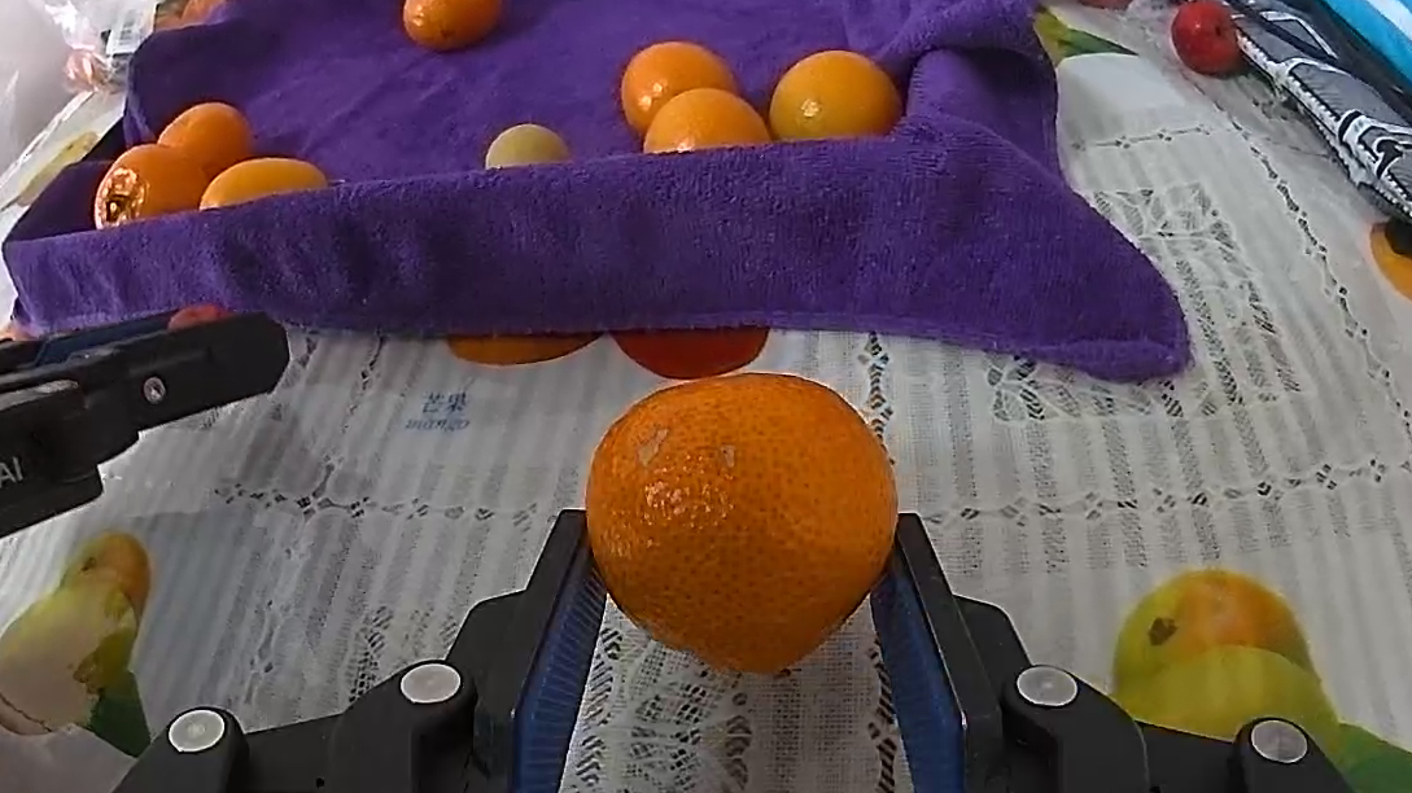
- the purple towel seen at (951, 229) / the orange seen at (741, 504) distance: 87 millimetres
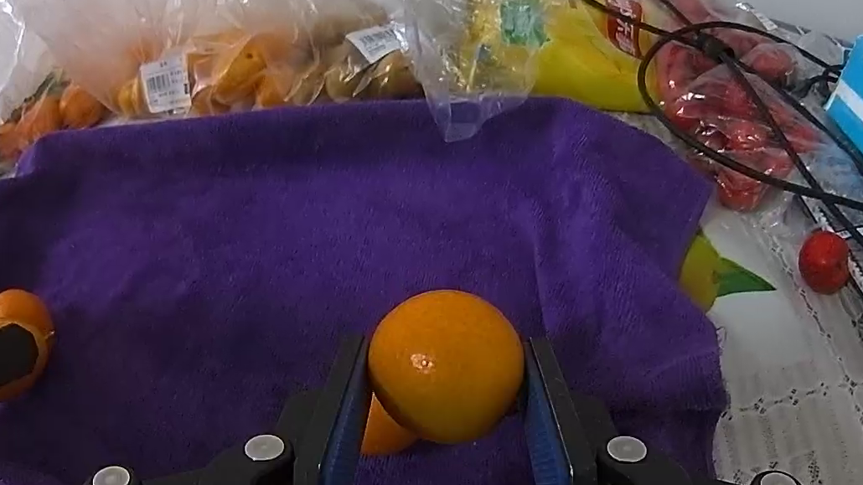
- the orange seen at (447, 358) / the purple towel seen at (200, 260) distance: 167 millimetres
